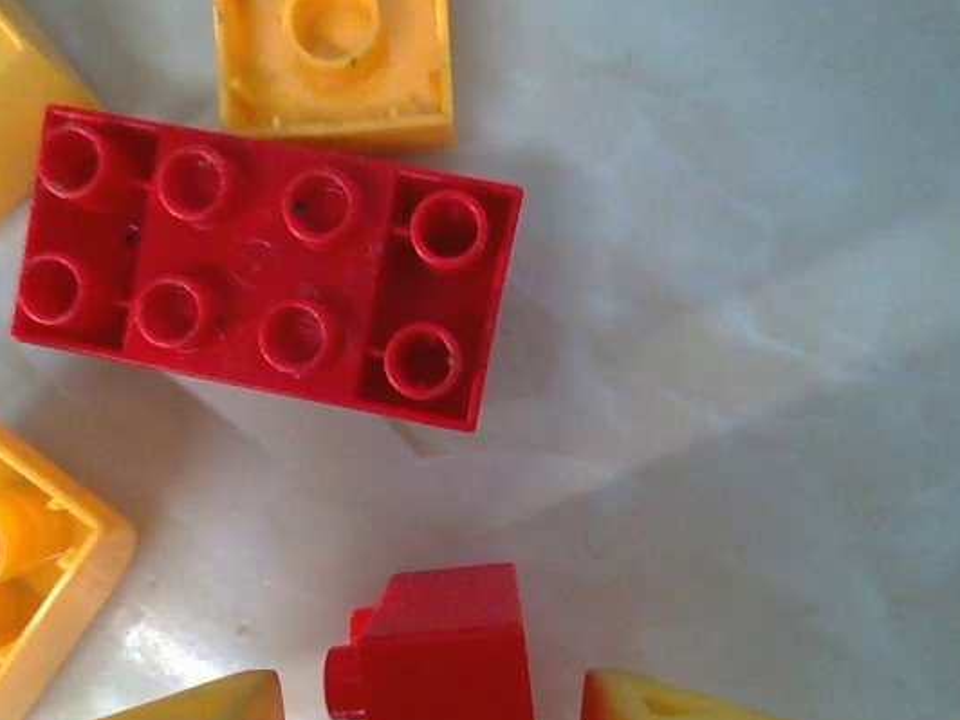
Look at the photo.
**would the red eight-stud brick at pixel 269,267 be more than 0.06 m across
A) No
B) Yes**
A

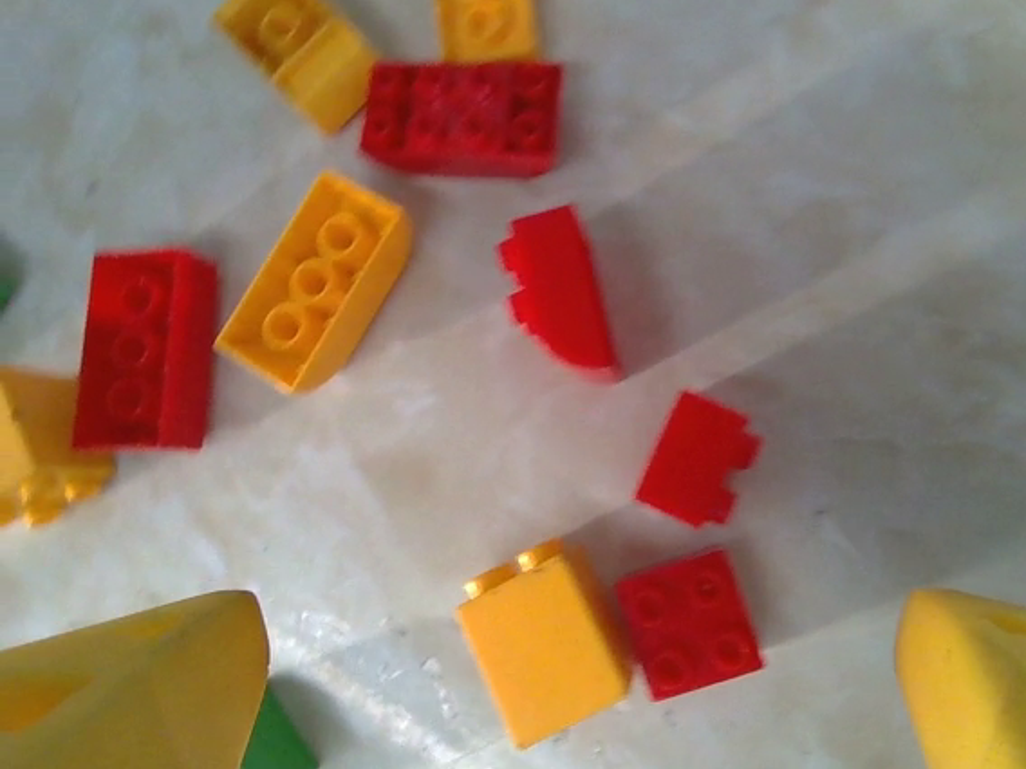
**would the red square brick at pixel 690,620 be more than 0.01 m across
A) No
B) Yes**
B

